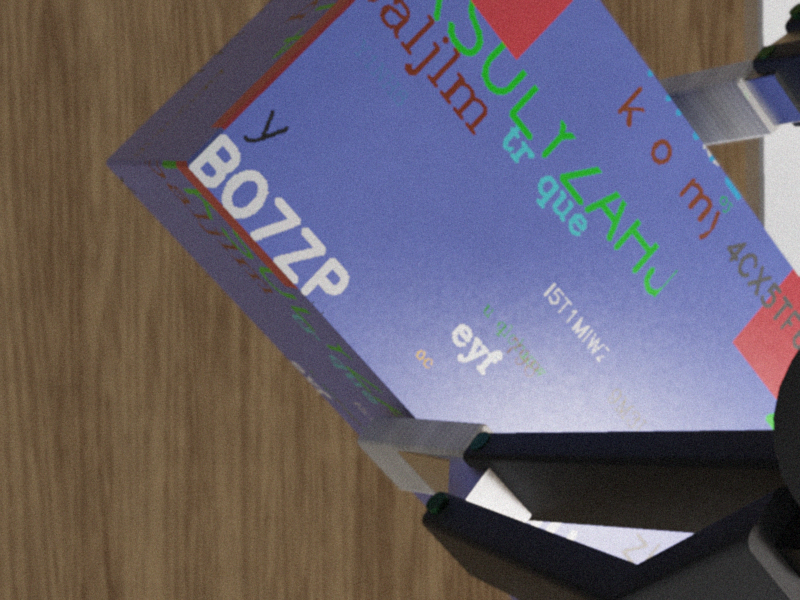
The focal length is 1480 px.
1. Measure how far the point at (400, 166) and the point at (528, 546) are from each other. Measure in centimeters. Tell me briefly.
About 9.2 centimetres.
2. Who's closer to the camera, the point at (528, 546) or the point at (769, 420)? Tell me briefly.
The point at (528, 546), it seems.
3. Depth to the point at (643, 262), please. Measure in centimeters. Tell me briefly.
The camera is 33.5 centimetres from the point at (643, 262).
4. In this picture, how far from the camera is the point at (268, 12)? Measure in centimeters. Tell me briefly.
The depth is 34.3 centimetres.
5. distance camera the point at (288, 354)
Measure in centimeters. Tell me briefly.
Close to 35.8 centimetres.
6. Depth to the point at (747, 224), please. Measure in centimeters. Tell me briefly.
34.8 centimetres, roughly.
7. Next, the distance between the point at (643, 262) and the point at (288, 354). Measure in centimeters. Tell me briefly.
Looks like 8.8 centimetres.
